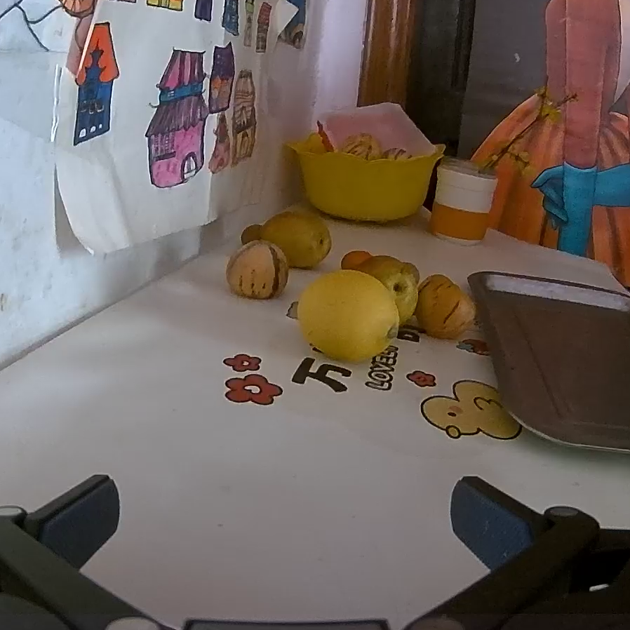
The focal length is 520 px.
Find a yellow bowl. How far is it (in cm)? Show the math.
Position in the image: (344, 185)
Opposite edges: (302, 174), (428, 185)
Apparent size = √((428 - 302)² + (185 - 174)²) = 126 px
Real size ≈ 16.5 cm
Distance from the camera = focal length × real size / apparent size = 520 × 16.5 / 126 = 68.1 cm
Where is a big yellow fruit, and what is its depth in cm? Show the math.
Position in the image: (302, 236)
Opposite edges: (277, 214), (323, 259)
Apparent size = √((323 - 277)² + (259 - 214)²) = 64 px
Real size ≈ 5.8 cm
Distance from the camera = focal length × real size / apparent size = 520 × 5.8 / 64 = 47.1 cm
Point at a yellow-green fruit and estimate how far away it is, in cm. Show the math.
Position in the image: (349, 315)
Opposite edges: (309, 285), (386, 345)
Apparent size = √((386 - 309)² + (345 - 285)²) = 98 px
Real size ≈ 5.9 cm
Distance from the camera = focal length × real size / apparent size = 520 × 5.9 / 98 = 31.3 cm
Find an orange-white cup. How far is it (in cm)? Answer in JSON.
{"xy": [461, 204], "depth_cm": 62.4}
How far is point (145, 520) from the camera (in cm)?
18.8
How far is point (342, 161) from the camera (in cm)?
60.1
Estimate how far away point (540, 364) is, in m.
0.348
